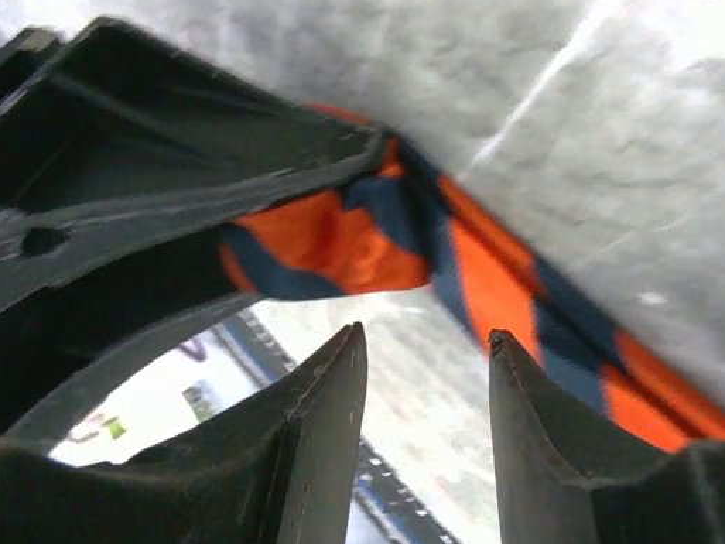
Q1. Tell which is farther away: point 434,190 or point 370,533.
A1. point 370,533

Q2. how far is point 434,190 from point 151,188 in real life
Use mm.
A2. 70 mm

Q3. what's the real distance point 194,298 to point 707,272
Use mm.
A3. 136 mm

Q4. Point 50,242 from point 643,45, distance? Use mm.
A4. 126 mm

